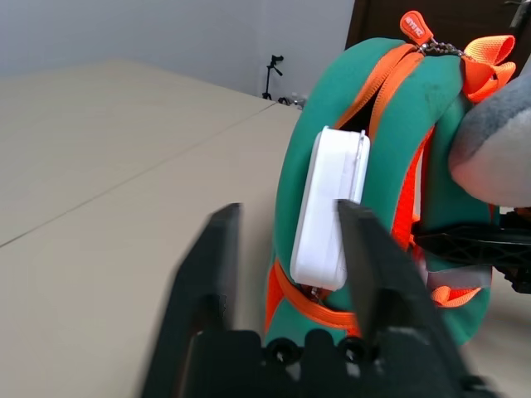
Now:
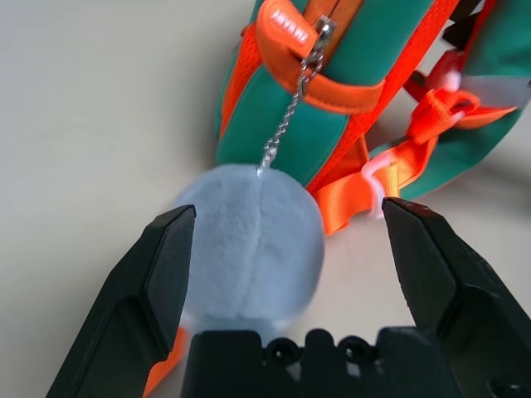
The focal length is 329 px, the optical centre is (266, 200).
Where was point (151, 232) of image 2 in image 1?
on the gripper
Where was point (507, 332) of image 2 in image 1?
on the gripper
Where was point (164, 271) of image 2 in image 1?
on the gripper
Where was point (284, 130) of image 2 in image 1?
hidden
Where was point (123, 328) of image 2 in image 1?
on the gripper
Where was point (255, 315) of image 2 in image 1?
out of view
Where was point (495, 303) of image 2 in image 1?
on the gripper
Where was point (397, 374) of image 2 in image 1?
on the gripper
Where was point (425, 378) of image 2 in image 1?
on the gripper
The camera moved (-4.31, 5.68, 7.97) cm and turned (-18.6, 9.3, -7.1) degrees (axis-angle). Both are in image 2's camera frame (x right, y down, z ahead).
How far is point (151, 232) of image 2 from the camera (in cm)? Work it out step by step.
Same point in image 1: it moves with the camera, so can't triangulate
Depth by eye ≈ 9.5 cm
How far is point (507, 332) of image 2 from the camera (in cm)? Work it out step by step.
Same point in image 1: it moves with the camera, so can't triangulate
Depth by eye ≈ 6.6 cm
